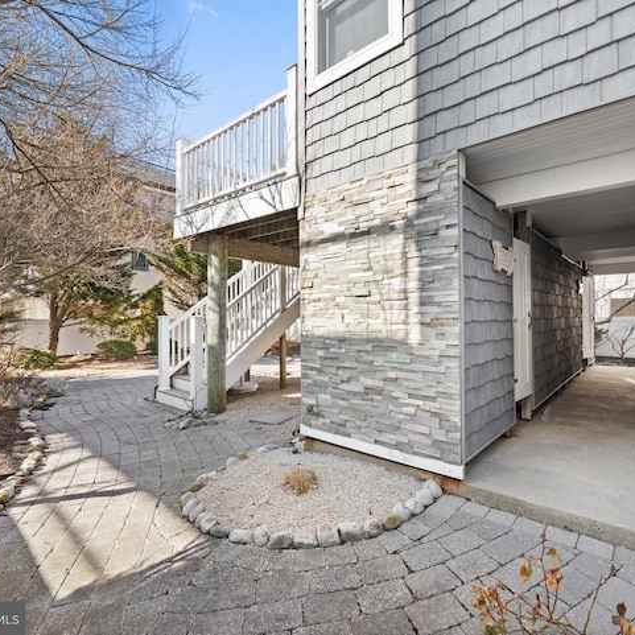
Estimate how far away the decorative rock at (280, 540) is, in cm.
236.5
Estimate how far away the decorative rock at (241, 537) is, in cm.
242.8
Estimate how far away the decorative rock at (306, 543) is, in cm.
235.7
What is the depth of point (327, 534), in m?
2.387
